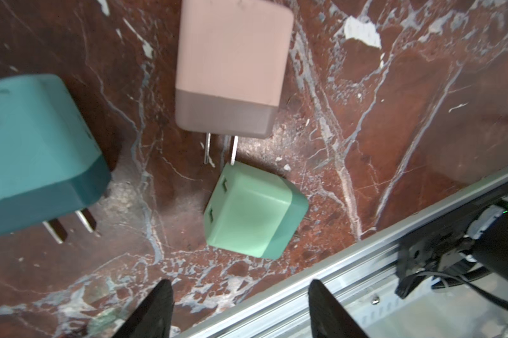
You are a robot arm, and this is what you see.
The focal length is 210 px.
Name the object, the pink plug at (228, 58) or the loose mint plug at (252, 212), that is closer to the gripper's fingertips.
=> loose mint plug
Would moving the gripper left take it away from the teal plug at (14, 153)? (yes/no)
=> no
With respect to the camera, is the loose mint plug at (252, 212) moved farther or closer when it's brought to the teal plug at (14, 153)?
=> closer
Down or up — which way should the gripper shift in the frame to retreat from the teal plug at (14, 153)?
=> down
